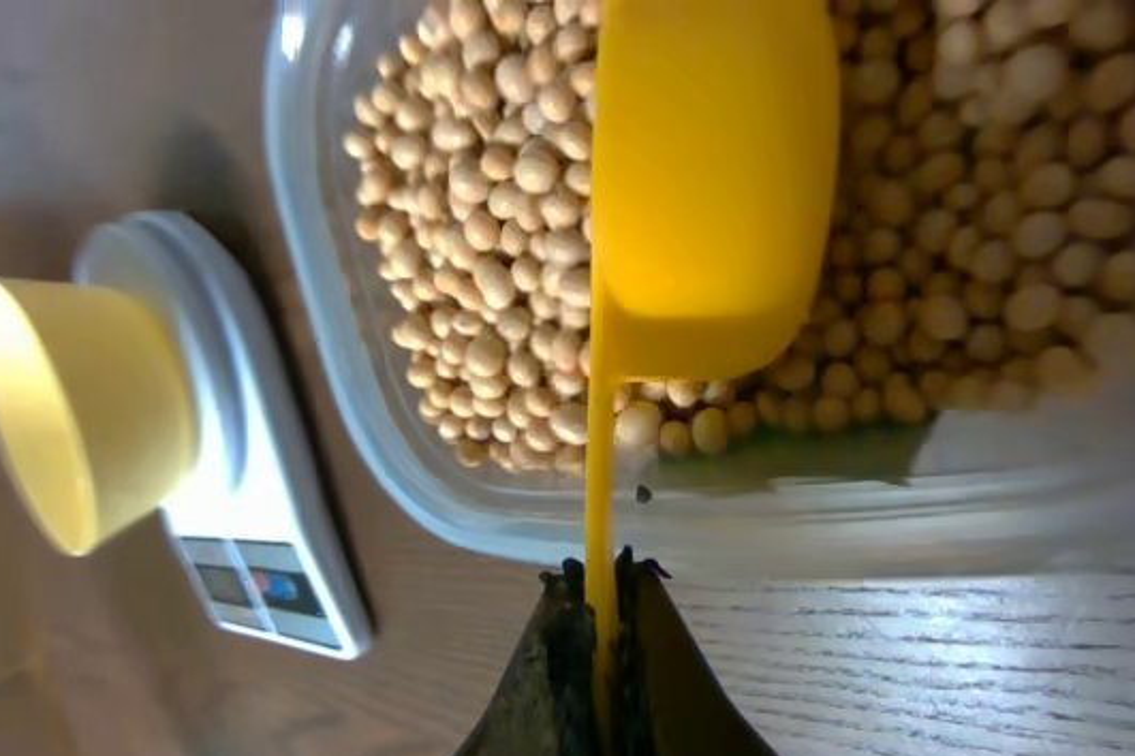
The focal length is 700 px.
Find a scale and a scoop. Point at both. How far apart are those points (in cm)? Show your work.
Scale: pixel (244, 513), depth: about 32.2 cm
Scoop: pixel (714, 86), depth: about 8.9 cm
Difference across the image: about 20.1 cm
Depth difference = 32.2 - 8.9 = 23.3 cm
Distance = sqrt(difference across the image^2 + depth difference^2) = sqrt(20.1^2 + 23.3^2) = 30.8 cm
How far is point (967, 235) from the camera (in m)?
0.096
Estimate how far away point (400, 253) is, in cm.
14.6
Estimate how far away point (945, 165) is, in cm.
9.6
